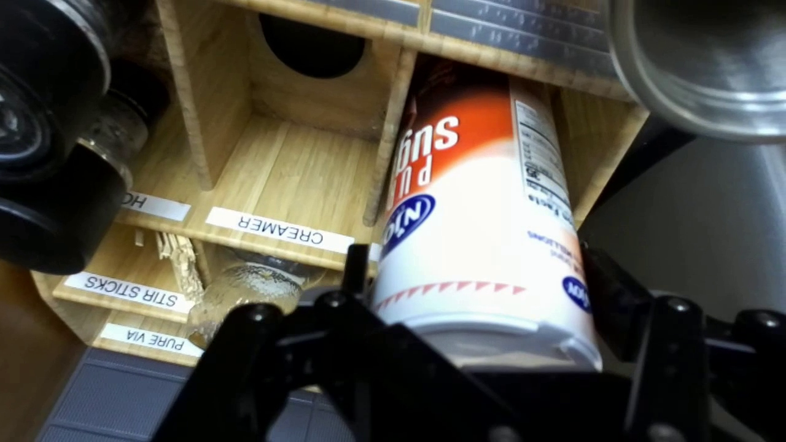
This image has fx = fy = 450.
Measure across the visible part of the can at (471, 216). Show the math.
Physical size ≈ 6.8 cm
Opposite edges: (385, 216), (571, 216)
Size in the image = 571 - 385 = 186 px
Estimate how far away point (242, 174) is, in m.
0.276
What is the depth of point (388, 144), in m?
0.218
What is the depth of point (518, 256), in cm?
13.5
